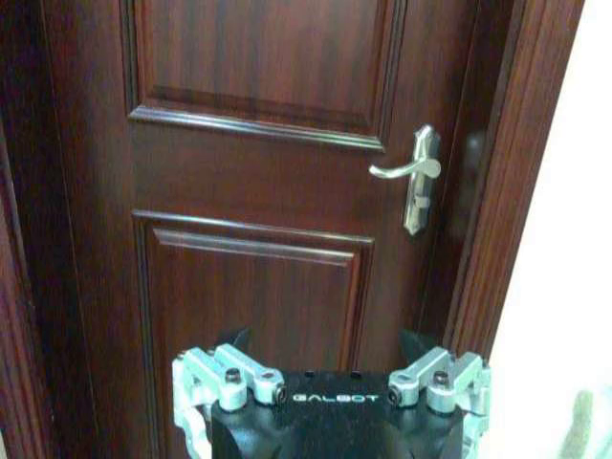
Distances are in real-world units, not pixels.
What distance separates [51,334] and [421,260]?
0.641 metres

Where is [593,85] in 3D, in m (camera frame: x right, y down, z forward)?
(0.367, -0.144, 0.403)

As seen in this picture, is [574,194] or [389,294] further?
[389,294]

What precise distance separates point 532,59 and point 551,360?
1.179ft

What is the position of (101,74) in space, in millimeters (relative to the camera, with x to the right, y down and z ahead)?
(-323, -185, 481)

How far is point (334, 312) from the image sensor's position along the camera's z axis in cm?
59.1

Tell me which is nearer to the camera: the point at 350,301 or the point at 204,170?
the point at 204,170

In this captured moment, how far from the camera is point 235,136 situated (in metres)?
0.509

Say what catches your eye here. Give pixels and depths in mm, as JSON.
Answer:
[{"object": "silver door handle", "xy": [411, 173], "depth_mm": 521}]

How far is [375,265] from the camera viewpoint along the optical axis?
566 millimetres

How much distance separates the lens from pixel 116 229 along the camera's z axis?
0.549 meters

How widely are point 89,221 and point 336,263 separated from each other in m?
0.438

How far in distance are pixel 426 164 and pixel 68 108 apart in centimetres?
57.6

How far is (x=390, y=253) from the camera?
0.560 m

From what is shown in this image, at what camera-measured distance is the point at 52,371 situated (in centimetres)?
52.9

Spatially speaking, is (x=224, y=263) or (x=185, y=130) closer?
(x=185, y=130)

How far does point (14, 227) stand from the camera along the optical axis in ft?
1.442

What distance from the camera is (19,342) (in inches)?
18.83
